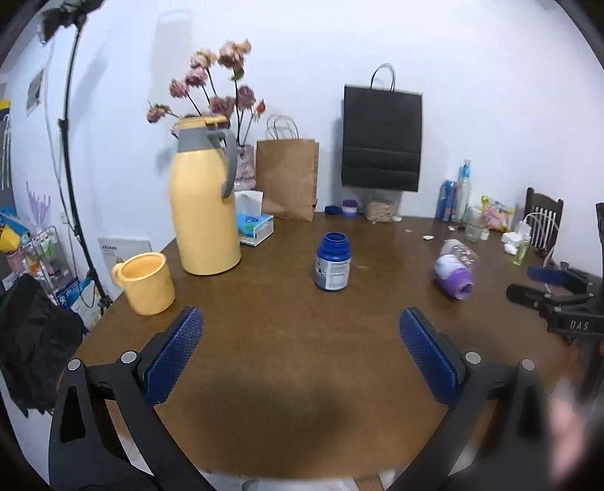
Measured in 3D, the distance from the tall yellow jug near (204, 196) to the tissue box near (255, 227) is 18.9 centimetres.
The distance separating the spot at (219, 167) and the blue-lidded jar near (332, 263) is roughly 26.7 centimetres.
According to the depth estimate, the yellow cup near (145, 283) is 30.7 centimetres from the camera.
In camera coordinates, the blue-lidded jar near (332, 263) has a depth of 39.4 centimetres.
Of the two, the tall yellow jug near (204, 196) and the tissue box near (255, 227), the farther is the tissue box.
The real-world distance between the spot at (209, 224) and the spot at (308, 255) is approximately 24.0 centimetres.
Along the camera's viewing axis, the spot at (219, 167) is 39.4 centimetres out.
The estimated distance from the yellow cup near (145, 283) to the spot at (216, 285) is 14.7 centimetres.
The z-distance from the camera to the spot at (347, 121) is 62.1 centimetres.
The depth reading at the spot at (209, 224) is 41.3 centimetres.
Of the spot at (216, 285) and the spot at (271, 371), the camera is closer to the spot at (271, 371).
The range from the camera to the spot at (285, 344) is 30.7 centimetres.
